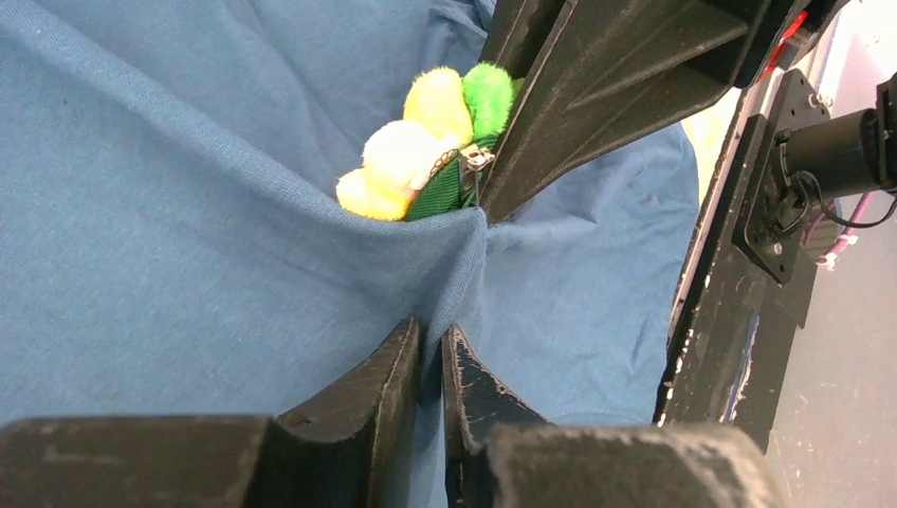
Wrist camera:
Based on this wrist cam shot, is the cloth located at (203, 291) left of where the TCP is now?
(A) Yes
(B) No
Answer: (A) Yes
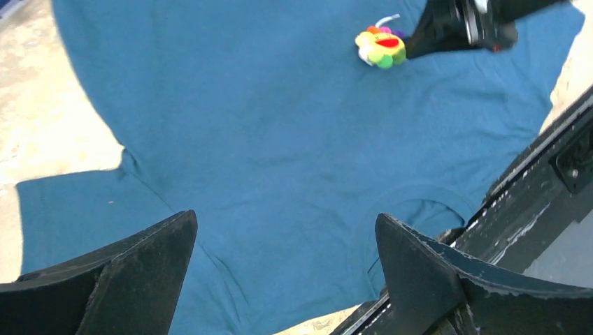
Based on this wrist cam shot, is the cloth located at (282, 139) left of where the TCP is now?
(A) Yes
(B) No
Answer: (A) Yes
